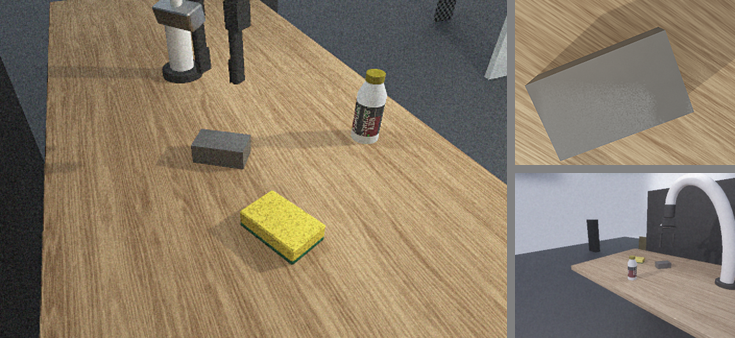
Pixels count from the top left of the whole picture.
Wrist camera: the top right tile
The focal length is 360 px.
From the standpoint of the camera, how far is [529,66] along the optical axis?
0.776 ft

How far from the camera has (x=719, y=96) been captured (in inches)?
9.58

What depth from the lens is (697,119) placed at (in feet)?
0.808

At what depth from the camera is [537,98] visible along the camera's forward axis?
8.12 inches

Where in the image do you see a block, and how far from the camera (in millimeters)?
(610, 94), 206 millimeters

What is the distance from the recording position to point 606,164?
252mm

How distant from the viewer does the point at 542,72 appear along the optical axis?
237mm
